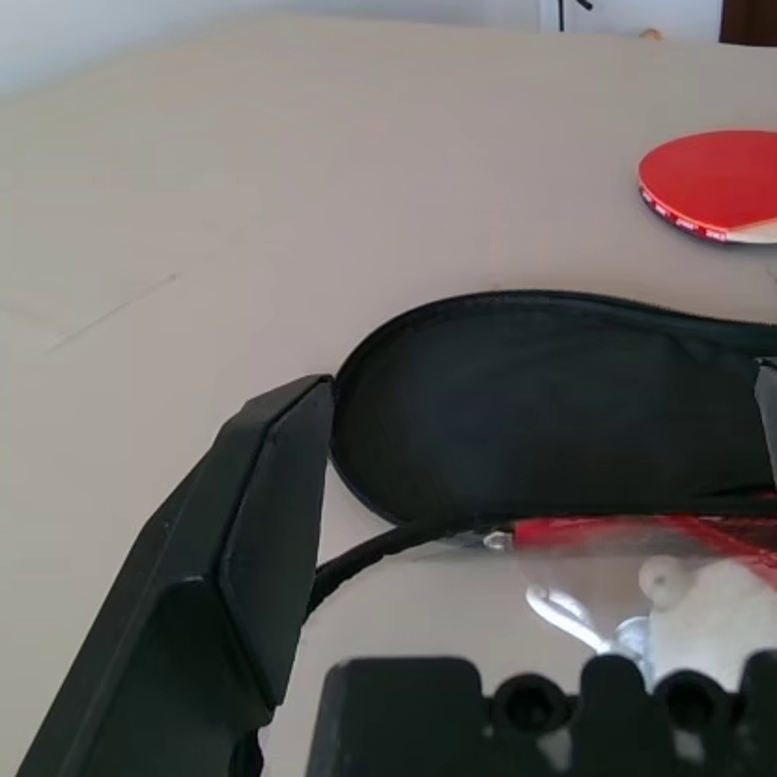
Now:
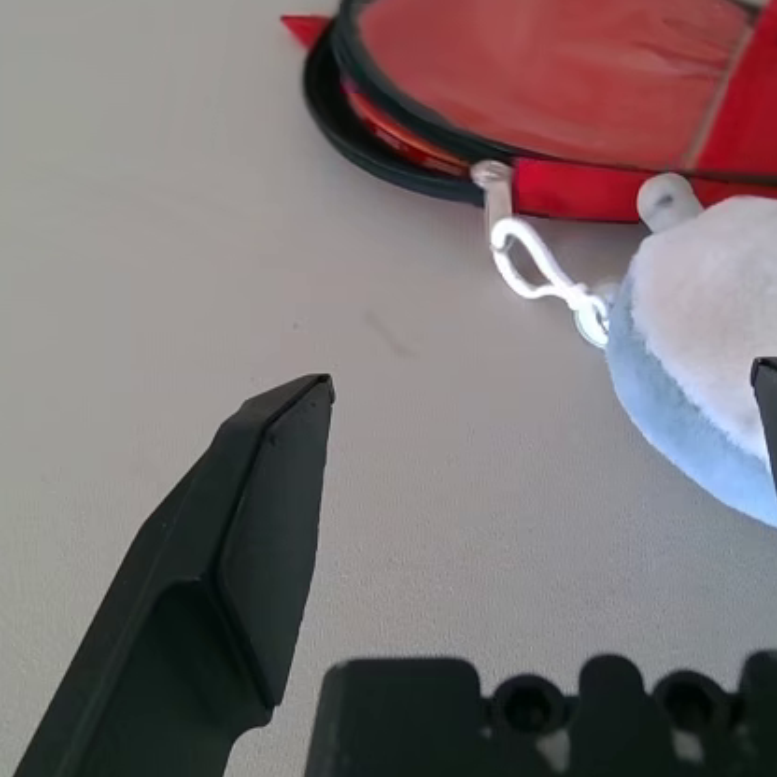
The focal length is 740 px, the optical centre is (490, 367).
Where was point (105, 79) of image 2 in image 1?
[164, 436]
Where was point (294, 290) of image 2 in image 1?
[331, 621]
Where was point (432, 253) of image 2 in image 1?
[447, 569]
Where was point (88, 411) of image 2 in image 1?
hidden
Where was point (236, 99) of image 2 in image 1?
hidden
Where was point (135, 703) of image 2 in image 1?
on the gripper
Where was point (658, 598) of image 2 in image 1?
out of view
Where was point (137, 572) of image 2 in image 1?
on the gripper
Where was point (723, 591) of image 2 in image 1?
out of view
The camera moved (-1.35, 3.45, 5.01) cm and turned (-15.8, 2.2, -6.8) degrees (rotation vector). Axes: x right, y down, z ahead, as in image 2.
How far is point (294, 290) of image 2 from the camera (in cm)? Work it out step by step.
Match in image 1: (331, 621)
Lens distortion: small
Without the rotation = (331, 621) rotated by (15.8, -2.2, 6.8) degrees = (294, 388)
Disparity in y = 388 - 290 = 98 px
Pixels from centre = 388 - 367 = 21 px
Depth = (focal length · move down - pixels from centre · move ahead) / disparity = (740 · 3.45 - 21 · 5.01) / 98 = (2553 - 105.21) / 98 = 2447.79 / 98 = 25.0 cm
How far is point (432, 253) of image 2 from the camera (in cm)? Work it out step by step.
Match in image 1: (447, 569)
Lens distortion: small
Without the rotation = (447, 569) rotated by (15.8, -2.2, 6.8) degrees = (409, 353)
Disparity in y = 353 - 253 = 100 px
Pixels from centre = 353 - 367 = -14 px
Depth = (focal length · move down - pixels from centre · move ahead) / disparity = (740 · 3.45 - (-14) · 5.01) / 100 = (2553 - (-70.14)) / 100 = 2623.14 / 100 = 26.2 cm
